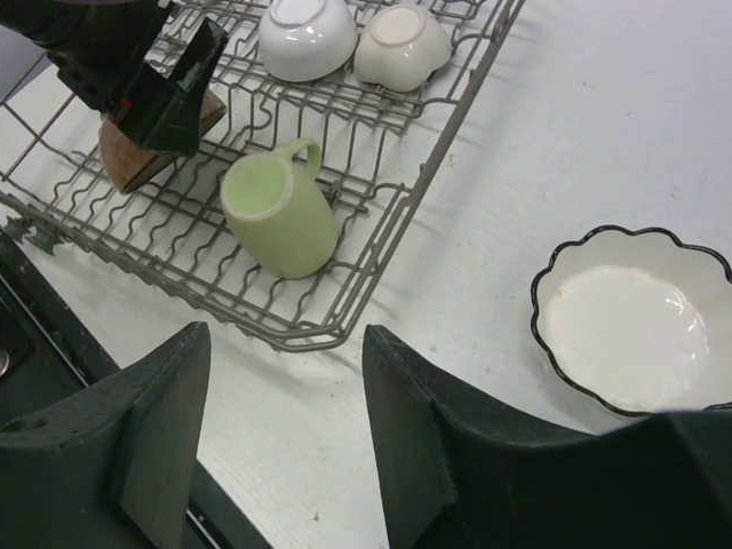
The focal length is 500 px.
Q: Sliding the camera sideways to get the scalloped bowl at (649,319) out of the shot quickest, which way should it move, right or left?
A: Left.
Q: If I poke the scalloped bowl at (649,319) on its left side, will it slide toward the centre of the photo?
A: No.
